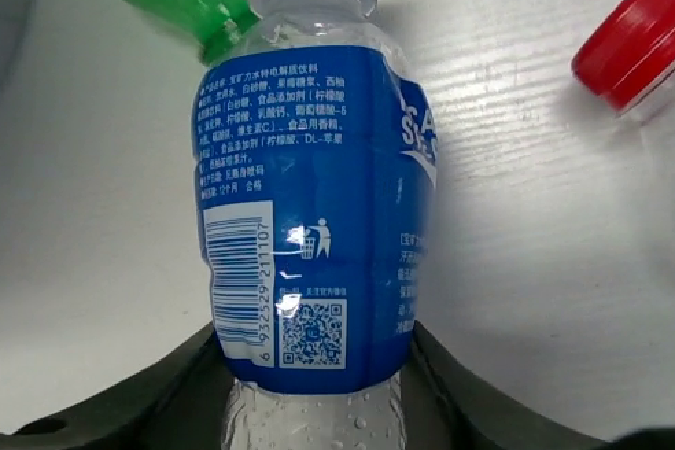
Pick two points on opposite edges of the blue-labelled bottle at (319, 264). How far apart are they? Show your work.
True size ≈ 4.5 cm
Edges: (209, 264), (419, 264)
Size in pixels = 419 - 209 = 210 px
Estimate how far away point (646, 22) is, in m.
0.123
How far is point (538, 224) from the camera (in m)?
0.176
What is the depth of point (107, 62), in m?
0.211
